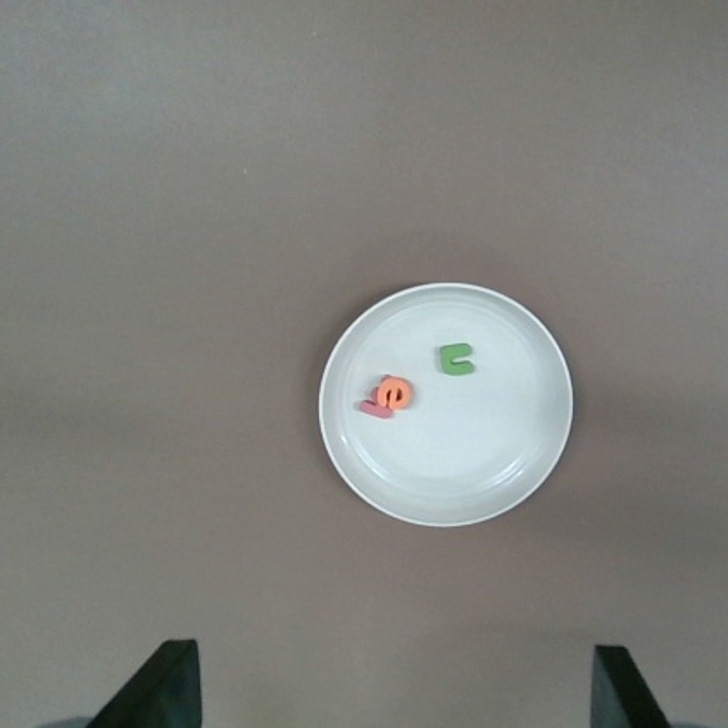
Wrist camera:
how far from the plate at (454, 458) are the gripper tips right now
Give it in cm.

39.4 cm

